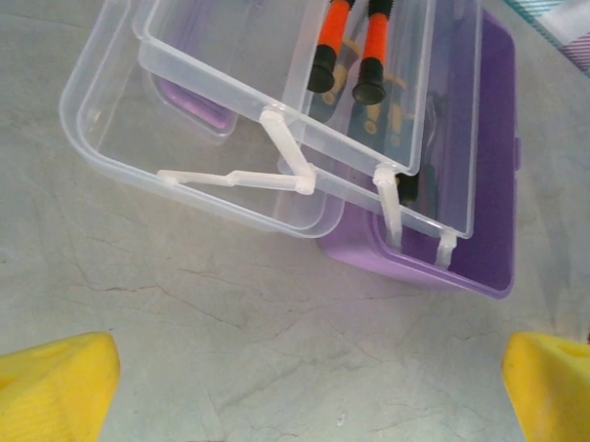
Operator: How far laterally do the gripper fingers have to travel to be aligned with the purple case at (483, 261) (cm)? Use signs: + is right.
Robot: +14.6
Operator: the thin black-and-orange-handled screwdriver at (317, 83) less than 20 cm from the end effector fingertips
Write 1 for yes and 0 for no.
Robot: 1
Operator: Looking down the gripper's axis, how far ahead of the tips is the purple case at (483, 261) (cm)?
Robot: 19.8
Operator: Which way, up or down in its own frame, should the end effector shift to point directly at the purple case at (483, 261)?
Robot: down
